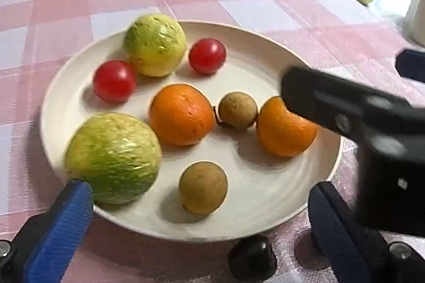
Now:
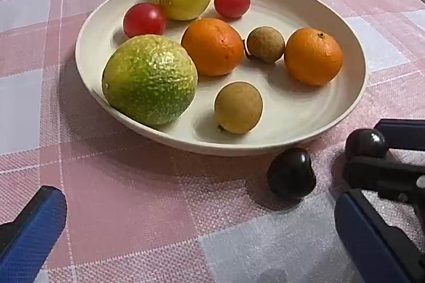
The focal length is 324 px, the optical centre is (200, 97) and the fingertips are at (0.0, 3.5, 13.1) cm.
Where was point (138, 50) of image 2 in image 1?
[98, 135]
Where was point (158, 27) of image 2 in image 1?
[128, 87]
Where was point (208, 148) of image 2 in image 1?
[167, 238]
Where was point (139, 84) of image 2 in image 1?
[99, 172]
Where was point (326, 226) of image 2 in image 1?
out of view
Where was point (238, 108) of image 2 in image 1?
[201, 193]
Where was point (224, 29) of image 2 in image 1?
[193, 98]
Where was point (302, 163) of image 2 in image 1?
[263, 250]
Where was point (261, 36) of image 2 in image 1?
[232, 104]
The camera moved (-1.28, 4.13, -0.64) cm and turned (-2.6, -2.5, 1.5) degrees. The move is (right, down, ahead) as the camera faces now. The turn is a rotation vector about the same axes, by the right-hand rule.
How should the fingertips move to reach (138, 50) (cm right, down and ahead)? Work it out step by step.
Match in image 1: (98, 135)
Lens distortion: small
Without the rotation = (98, 135) rotated by (2.6, 2.5, -1.5) degrees = (115, 122)
Parallax in y = 122 − 50 = 72 px
Pixels from centre = 122 − 97 = 25 px
Depth = (focal length × move down − pixels from centre × move ahead) ÷ parallax = (324 × 4.13 − 25 × (-0.64)) ÷ 72 = (1338.12 − (-16)) ÷ 72 = 1354.12 ÷ 72 = 18.8 cm
Right of the camera = (x − centre x) × depth ÷ focal length = (138 − 200) × 18.8 ÷ 324 = -3.6 cm
Down from the camera = (y − centre y) × depth ÷ focal length = (50 − 97) × 18.8 ÷ 324 = -2.7 cm
From the fingertips = (right, down, depth) − fingertips = (-3.6, -2.7, 18.8) − (0.0, 3.5, 13.1) = (-3.6, -6.2, 5.7) cm
If I closed now, would that point be between the fingertips? no
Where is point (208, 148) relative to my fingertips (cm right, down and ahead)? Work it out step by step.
Match in image 1: (167, 238)
Lens distortion: too large to triangulate
Depth by eye ≈ 17.6 cm
Right of the camera = (x − centre x) × depth ÷ focal length = (208 − 200) × 17.6 ÷ 324 = 0.4 cm
Down from the camera = (y − centre y) × depth ÷ focal length = (148 − 97) × 17.6 ÷ 324 = 2.8 cm
From the fingertips = (right, down, depth) − fingertips = (0.4, 2.8, 17.6) − (0.0, 3.5, 13.1) = (0.4, -0.7, 4.5) cm
If I closed now, would that point be between the fingertips? no
